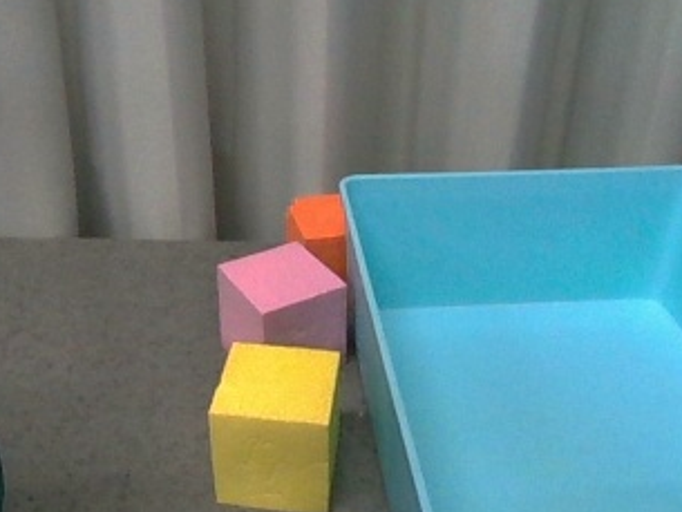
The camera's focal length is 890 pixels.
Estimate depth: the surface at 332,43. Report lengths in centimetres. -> About 64.4 centimetres
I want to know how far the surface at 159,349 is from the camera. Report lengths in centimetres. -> About 58.0 centimetres
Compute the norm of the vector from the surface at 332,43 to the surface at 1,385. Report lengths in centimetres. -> About 32.8 centimetres
